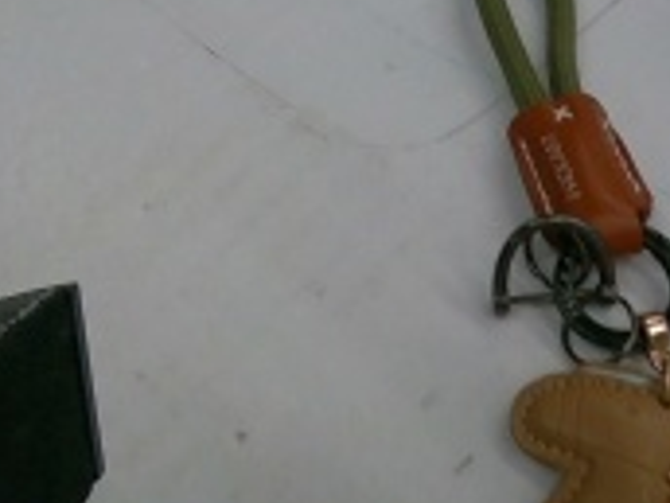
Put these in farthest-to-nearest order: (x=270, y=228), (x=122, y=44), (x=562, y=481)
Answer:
(x=122, y=44)
(x=270, y=228)
(x=562, y=481)

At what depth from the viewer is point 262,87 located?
0.219m

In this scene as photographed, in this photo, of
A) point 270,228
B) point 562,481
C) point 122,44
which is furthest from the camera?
point 122,44

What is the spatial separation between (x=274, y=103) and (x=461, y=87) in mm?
47

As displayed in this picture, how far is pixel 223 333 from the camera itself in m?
0.182

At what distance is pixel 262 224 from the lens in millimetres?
196

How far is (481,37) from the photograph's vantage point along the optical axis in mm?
216

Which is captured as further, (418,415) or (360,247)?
(360,247)

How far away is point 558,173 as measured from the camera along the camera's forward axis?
0.571 ft

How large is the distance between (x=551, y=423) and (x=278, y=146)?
0.312 ft

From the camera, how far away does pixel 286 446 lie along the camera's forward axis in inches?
6.51

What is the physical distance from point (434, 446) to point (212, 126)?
0.100 metres

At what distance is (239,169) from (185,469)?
0.241 feet

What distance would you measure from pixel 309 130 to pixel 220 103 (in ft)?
0.086

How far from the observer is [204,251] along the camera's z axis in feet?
0.638

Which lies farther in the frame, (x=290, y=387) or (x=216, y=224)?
(x=216, y=224)

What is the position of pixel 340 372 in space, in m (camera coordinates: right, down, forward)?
(0.002, 0.025, 0.172)

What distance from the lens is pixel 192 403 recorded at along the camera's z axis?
17.4cm

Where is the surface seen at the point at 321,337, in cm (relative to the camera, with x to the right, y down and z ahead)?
(-0.2, 1.8, 17.7)

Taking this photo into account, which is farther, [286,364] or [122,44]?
[122,44]

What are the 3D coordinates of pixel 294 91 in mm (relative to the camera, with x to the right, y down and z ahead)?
(-10, -40, 217)

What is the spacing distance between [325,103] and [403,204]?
0.038 m

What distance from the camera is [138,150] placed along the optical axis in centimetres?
21.5
